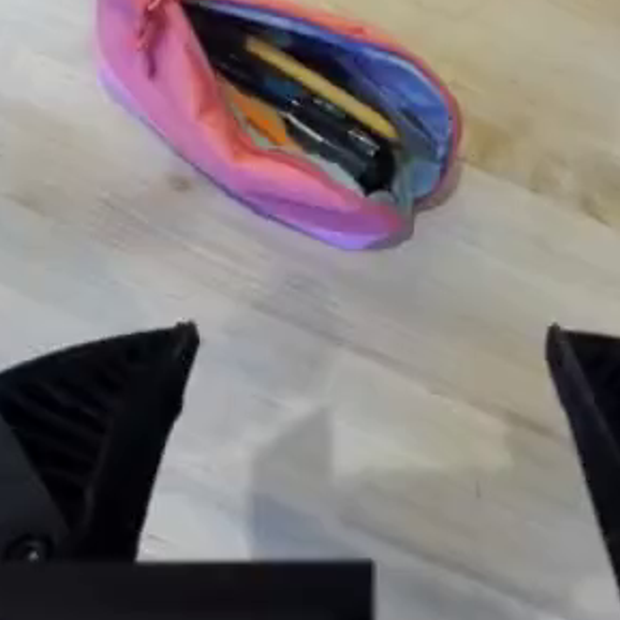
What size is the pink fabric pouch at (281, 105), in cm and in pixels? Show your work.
True span ≈ 21.8 cm
Opposite edges: (97, 24), (450, 180)
Span in the image = √((450 - 97)² + (180 - 24)²) = 386 px
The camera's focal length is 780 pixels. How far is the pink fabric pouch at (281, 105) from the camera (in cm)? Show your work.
Distance = focal length · true span / span in the image = 780 · 21.8 / 386 = 44.1 cm
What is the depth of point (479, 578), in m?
0.435
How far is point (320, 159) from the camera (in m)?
0.459
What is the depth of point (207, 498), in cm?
43.6
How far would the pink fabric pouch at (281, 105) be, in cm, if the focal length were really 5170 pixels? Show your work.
Distance = focal length · true span / span in the image = 5170 · 21.8 / 386 = 292.0 cm
